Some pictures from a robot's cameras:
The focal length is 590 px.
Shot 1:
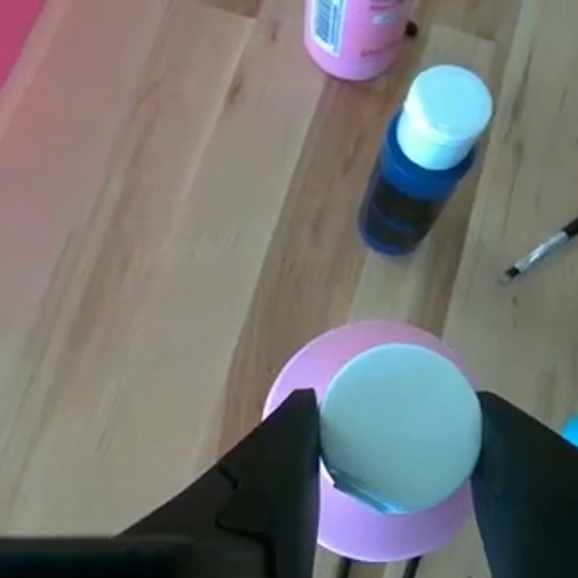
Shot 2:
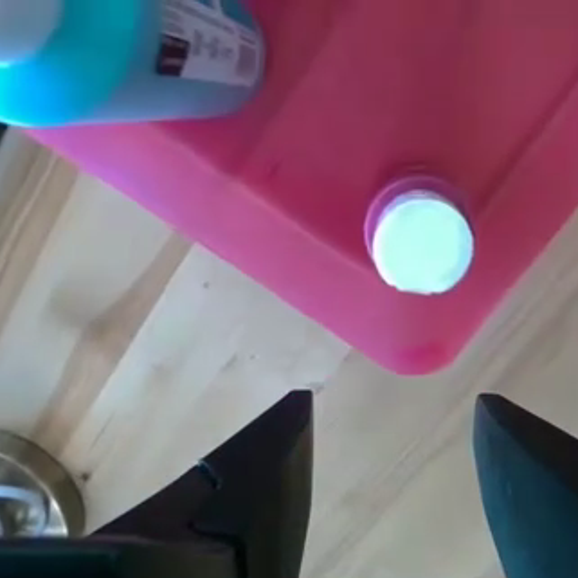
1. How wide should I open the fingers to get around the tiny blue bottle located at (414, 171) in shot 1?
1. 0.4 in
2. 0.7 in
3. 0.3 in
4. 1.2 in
4
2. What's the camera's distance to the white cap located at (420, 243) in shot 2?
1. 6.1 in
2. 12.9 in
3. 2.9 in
1
